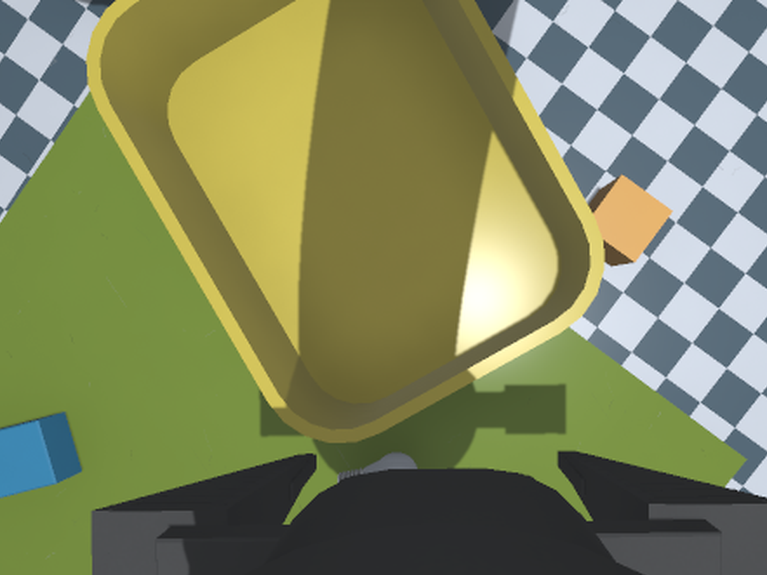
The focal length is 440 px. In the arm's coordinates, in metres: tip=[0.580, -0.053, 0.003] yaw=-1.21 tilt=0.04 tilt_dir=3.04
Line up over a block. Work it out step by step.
Block: at (4, 462)
Spot straight below the gripper: (438, 402)
Offset right in the image ~ -0.219 m
Offset up in the image ~ -0.024 m
Image right, in the arm's axes = (cos(yaw), sin(yaw)) = (cos(-1.21), sin(-1.21)) = (0.353, -0.936)
Image up, in the arm's axes = (-sin(yaw), cos(yaw)) = (0.936, 0.353)
Move = offset right * image right + offset up * image up = -0.219 * (0.353, -0.936) + (-0.024) * (0.936, 0.353) = (-0.100, 0.197) m
New position = tip + move = (0.580, -0.053) + (-0.100, 0.197) = (0.480, 0.144) m
Distance to move = sqrt((-0.100)**2 + 0.197**2) = 0.221 m
Lined up before moving (within 0.02 m)? 0.221 >= 0.02, so no
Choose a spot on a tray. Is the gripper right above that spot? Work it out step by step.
Tray: at (350, 193)
Spot straight below the gripper: (438, 402)
Offset right in the image ~ -0.044 m
Offset up in the image ~ 0.110 m
Image right, in the arm's axes = (cos(yaw), sin(yaw)) = (cos(-1.21), sin(-1.21)) = (0.353, -0.936)
Image up, in the arm's axes = (-sin(yaw), cos(yaw)) = (0.936, 0.353)
Move = offset right * image right + offset up * image up = -0.044 * (0.353, -0.936) + 0.110 * (0.936, 0.353) = (0.087, 0.080) m
New position = tip + move = (0.580, -0.053) + (0.087, 0.080) = (0.667, 0.027) m
Distance to move = sqrt(0.087**2 + 0.080**2) = 0.118 m
Lined up (within 0.02 m)? 0.118 >= 0.02, so no
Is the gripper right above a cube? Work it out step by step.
Cube: at (626, 219)
Spot straight below the gripper: (438, 402)
Offset right in the image ~ 0.086 m
Offset up in the image ~ 0.090 m
Image right, in the arm's axes = (cos(yaw), sin(yaw)) = (cos(-1.21), sin(-1.21)) = (0.353, -0.936)
Image up, in the arm's axes = (-sin(yaw), cos(yaw)) = (0.936, 0.353)
Move = offset right * image right + offset up * image up = 0.086 * (0.353, -0.936) + 0.090 * (0.936, 0.353) = (0.115, -0.049) m
New position = tip + move = (0.580, -0.053) + (0.115, -0.049) = (0.695, -0.102) m
Distance to move = sqrt(0.115**2 + (-0.049)**2) = 0.125 m
Lined up (within 0.02 m)? 0.125 >= 0.02, so no
